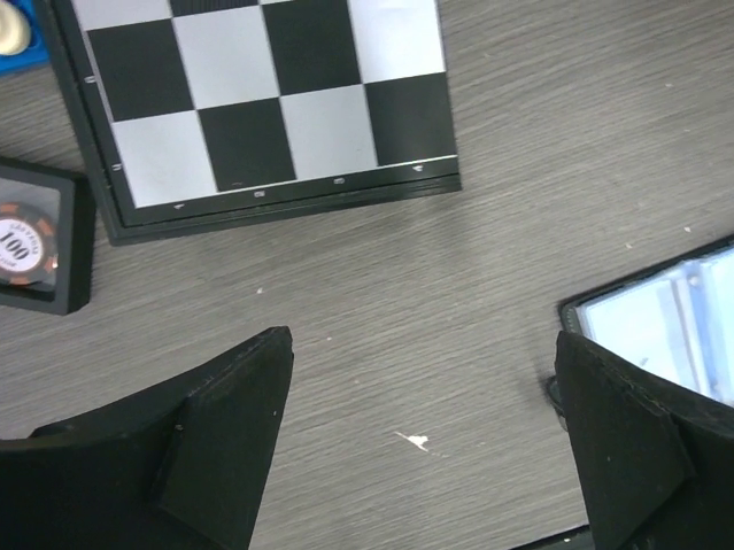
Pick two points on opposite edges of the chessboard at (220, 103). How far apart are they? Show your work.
True size ≈ 15.8 cm
Edge pixels: (74, 123), (446, 74)
Size in the image = √((446 - 74)² + (123 - 74)²) = 375 px
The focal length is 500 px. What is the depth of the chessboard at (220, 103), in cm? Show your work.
Depth = focal length · true size / size in the image = 500 · 15.8 / 375 = 21.1 cm
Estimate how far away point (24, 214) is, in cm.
23.9
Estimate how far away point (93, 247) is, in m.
0.256
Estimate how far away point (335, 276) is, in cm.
27.0
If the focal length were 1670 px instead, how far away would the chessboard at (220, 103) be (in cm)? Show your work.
Depth = focal length · true size / size in the image = 1670 · 15.8 / 375 = 70.4 cm
